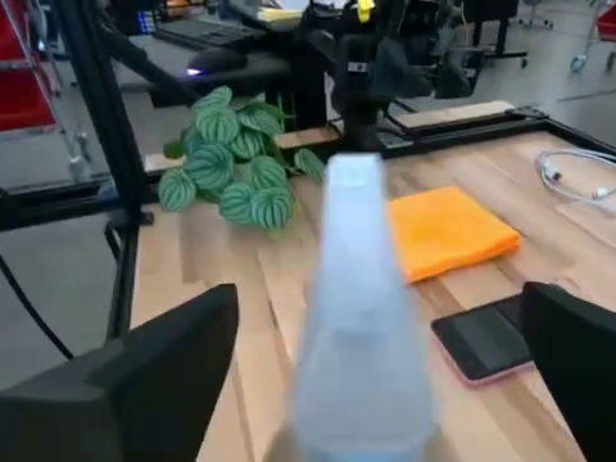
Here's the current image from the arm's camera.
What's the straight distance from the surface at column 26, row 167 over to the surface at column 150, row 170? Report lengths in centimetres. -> roughly 249.3 cm
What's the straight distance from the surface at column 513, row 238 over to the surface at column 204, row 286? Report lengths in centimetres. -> roughly 36.4 cm
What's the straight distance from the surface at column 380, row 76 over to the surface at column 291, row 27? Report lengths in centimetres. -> roughly 51.7 cm
